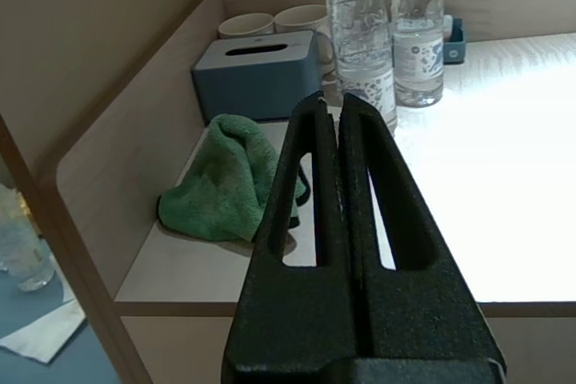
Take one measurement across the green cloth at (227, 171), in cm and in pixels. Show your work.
True size ≈ 13.7 cm
Endpoints: (197, 238), (251, 119)
Size in pixels = √((251 − 197)² + (238 − 119)²) = 131 px
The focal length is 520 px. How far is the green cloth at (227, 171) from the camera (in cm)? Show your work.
Distance from the camera = focal length × true size / size in pixels = 520 × 13.7 / 131 = 54.4 cm
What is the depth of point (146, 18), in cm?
62.2
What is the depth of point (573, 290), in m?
0.416
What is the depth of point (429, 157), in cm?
60.3
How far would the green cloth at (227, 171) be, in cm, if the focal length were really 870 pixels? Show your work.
Distance from the camera = focal length × true size / size in pixels = 870 × 13.7 / 131 = 91.0 cm
